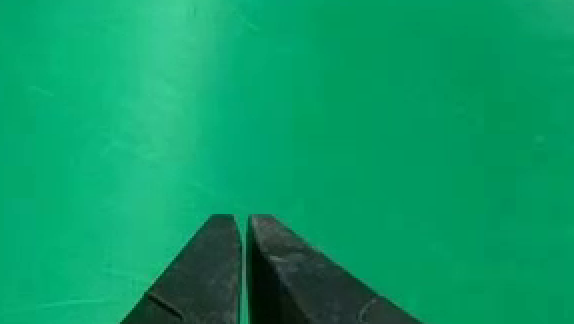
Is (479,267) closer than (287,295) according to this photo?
No

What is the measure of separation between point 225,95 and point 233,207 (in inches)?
2.74

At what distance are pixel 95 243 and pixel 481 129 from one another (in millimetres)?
215

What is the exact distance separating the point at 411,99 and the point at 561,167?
0.085 meters

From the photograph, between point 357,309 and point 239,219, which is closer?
point 357,309

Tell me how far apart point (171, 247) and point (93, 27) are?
5.77 inches

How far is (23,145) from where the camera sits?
31.2cm

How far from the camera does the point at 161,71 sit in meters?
0.354

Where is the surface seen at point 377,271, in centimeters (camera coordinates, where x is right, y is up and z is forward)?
(4.0, -5.0, 31.1)

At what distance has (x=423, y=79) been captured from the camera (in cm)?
38.4

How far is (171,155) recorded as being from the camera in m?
0.325

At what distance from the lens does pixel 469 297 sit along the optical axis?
1.025ft

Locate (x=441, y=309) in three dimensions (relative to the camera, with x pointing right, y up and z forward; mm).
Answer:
(68, -66, 306)

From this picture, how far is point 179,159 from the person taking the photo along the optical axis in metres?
0.324

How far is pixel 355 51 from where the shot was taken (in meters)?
0.387

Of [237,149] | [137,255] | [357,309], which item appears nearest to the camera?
[357,309]

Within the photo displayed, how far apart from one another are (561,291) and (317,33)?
18.7cm

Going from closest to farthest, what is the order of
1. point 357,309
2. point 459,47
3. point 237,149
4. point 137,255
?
point 357,309 < point 137,255 < point 237,149 < point 459,47

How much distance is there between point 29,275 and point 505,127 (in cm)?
26.1

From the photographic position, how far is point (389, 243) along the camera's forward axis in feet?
1.052

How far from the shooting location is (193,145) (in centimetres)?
33.0

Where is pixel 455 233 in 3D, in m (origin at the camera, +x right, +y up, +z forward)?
(0.080, -0.034, 0.330)

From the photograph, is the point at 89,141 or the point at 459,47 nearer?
the point at 89,141
